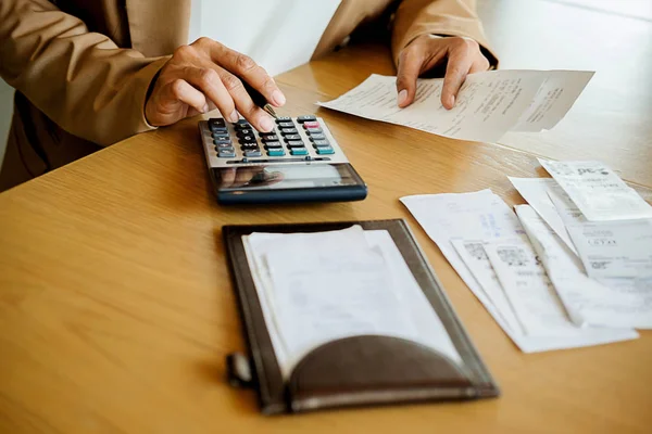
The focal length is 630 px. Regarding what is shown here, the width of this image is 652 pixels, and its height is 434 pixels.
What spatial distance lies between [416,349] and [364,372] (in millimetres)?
44

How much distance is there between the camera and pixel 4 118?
1206 millimetres

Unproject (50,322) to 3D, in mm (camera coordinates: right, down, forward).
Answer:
(-179, 69, 408)

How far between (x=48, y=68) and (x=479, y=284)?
0.56 meters

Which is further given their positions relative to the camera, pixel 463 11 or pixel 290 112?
pixel 463 11

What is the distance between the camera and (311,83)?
90 cm

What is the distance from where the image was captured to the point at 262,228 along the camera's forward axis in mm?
524

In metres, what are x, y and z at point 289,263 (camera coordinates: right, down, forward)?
(-0.03, 0.04, 0.48)

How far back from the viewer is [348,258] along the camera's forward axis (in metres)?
0.49

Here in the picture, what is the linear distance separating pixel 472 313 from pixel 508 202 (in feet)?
0.65

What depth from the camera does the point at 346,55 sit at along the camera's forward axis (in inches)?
41.4

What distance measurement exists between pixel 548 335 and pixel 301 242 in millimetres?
200

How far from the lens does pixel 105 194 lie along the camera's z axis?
0.55 m

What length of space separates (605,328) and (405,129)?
1.23ft

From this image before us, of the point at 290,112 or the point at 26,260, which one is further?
the point at 290,112

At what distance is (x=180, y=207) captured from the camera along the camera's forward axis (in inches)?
21.7

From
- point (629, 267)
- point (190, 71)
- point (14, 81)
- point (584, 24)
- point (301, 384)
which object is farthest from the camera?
point (584, 24)

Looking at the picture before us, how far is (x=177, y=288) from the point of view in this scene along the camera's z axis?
0.45 meters

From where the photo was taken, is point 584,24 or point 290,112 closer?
point 290,112

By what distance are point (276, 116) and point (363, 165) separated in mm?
119

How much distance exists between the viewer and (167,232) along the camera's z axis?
0.51m

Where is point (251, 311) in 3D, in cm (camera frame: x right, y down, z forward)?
(-5, 6, 43)

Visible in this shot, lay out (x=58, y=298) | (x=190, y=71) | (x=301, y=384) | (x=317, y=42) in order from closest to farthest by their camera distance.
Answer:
1. (x=301, y=384)
2. (x=58, y=298)
3. (x=190, y=71)
4. (x=317, y=42)
